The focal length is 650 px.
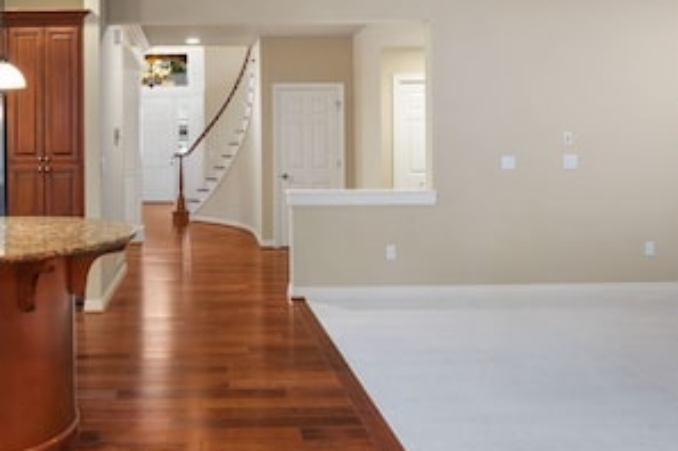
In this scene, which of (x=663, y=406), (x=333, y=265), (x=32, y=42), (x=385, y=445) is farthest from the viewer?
(x=333, y=265)

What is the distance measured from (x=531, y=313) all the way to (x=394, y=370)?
181 centimetres

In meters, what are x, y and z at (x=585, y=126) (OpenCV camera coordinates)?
(2.01, -0.88, 6.02)

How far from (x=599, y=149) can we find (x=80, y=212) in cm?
435

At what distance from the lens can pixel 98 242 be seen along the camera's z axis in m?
2.54

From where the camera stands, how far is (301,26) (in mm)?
5596

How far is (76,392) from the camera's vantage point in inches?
128

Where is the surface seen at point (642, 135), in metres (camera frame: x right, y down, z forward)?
(2.47, -0.80, 6.10)

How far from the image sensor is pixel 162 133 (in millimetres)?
13285

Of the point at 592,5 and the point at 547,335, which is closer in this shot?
the point at 547,335

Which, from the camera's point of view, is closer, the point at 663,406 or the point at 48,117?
the point at 663,406

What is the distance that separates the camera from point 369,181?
26.3 ft

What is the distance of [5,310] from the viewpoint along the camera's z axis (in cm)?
254

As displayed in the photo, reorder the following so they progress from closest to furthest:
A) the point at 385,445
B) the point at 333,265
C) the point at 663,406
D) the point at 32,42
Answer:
the point at 385,445 < the point at 663,406 < the point at 32,42 < the point at 333,265

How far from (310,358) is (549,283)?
2.78 metres

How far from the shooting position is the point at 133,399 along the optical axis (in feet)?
11.0

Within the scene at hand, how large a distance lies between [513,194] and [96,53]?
3.69 meters

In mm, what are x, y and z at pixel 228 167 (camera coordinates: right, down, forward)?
(-1797, -938, 10294)

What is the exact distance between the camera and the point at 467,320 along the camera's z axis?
520cm

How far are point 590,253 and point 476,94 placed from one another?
166 centimetres

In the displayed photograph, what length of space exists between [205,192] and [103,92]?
6.03m

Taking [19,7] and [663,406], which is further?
[19,7]

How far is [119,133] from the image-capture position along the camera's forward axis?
19.4 ft
